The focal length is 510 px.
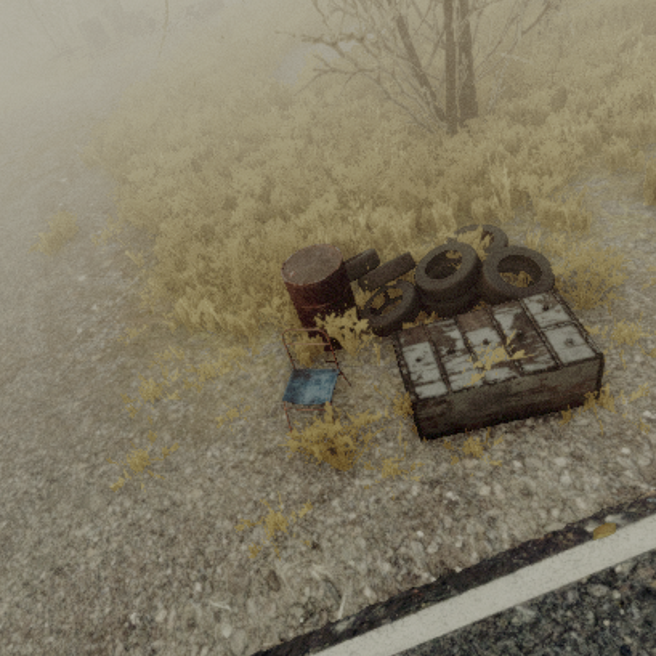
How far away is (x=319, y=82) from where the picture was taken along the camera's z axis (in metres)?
10.9

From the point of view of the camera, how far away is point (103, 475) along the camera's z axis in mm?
4646

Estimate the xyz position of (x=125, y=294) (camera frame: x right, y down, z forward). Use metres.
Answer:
(-2.97, -0.48, 7.23)

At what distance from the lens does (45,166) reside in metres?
12.7

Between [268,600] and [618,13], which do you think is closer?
[268,600]

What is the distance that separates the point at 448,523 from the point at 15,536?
3815 millimetres

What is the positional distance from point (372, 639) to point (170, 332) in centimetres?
428

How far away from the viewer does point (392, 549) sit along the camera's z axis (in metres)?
3.54

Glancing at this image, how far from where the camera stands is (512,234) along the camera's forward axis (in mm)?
5677

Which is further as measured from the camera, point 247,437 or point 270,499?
point 247,437

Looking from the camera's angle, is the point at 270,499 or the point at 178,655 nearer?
the point at 178,655

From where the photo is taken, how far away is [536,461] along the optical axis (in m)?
3.79

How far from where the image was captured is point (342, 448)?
3.74 metres

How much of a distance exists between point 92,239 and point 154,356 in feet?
13.4

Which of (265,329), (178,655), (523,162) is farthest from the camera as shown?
(523,162)

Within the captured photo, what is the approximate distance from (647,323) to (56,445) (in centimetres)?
559

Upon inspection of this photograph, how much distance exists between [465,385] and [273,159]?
5.27 m

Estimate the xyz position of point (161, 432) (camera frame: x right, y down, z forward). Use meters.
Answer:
(-1.66, 1.03, 4.87)

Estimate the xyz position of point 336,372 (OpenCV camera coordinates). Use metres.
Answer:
(0.04, 0.38, 4.29)

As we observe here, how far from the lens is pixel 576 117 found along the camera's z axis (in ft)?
22.7

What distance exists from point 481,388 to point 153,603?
2.88 meters

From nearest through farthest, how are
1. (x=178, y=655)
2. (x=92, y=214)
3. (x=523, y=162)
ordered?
(x=178, y=655), (x=523, y=162), (x=92, y=214)

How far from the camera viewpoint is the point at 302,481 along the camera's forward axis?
4.10m
